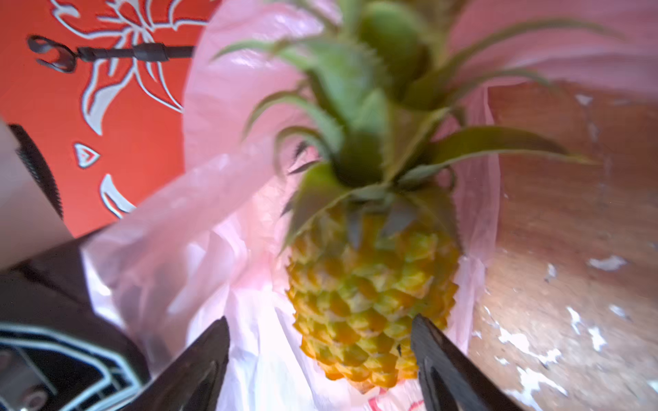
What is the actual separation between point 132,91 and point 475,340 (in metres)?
0.641

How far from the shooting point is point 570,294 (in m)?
0.115

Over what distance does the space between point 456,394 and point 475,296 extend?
99mm

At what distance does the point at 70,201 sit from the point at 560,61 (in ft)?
2.256

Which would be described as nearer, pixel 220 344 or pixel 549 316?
pixel 220 344

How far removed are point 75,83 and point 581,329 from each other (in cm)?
69.3

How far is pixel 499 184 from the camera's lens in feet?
0.439

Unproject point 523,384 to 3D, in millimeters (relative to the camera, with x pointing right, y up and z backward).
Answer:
(119, -101, -136)

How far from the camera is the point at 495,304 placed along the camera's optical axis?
0.143m

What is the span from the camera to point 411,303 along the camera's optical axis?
0.088 meters

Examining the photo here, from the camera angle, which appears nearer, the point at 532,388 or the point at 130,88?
the point at 532,388

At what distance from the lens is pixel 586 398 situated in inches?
4.54

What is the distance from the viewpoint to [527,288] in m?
0.129

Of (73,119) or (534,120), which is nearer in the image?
(534,120)

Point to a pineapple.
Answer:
[370, 285]

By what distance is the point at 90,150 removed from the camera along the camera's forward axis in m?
0.443

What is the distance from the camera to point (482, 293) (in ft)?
0.485

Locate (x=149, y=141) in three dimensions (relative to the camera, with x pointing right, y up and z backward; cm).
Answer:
(-37.2, 11.8, -49.5)
